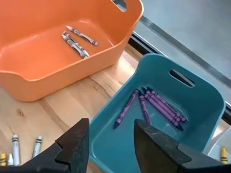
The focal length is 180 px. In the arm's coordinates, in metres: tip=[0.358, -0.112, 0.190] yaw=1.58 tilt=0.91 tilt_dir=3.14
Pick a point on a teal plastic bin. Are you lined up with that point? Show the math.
Teal plastic bin: pixel (199, 96)
Going straight down, the gripper lands at: (105, 168)
Offset right in the image ≈ 0.158 m
Offset up in the image ≈ 0.117 m
Image right, in the arm's axes = (cos(yaw), sin(yaw)) = (cos(1.58), sin(1.58)) = (-0.009, 1.000)
Image up, in the arm's axes = (-sin(yaw), cos(yaw)) = (-1.000, -0.009)
Move = offset right × image right + offset up × image up = 0.158 × (-0.009, 1.000) + 0.117 × (-1.000, -0.009) = (-0.118, 0.157) m
Target = tip + move = (0.358, -0.112) + (-0.118, 0.157) = (0.240, 0.045) m
Distance to move = √((-0.118)² + 0.157²) = 0.196 m
Lined up (within 0.02 m)? 0.196 ≥ 0.02, so no
